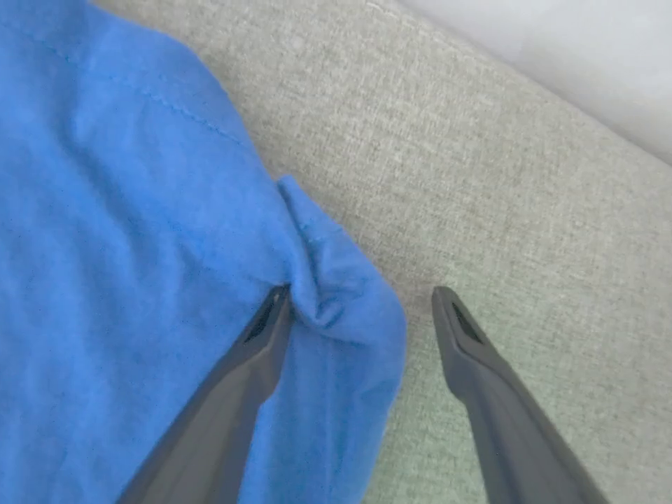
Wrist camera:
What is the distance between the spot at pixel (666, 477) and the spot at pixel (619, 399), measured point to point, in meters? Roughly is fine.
My estimate is 0.04 m.
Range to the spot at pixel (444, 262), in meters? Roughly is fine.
Approximately 0.12 m.
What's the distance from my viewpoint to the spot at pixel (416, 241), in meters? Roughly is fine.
Close to 0.12 m.
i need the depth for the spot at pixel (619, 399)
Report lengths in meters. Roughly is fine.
Maybe 0.12 m.
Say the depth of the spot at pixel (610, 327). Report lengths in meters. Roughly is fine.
Depth: 0.13 m.
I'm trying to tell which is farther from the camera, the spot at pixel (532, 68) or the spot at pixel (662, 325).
The spot at pixel (532, 68) is deeper.
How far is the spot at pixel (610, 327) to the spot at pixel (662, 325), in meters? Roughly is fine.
Roughly 0.03 m.
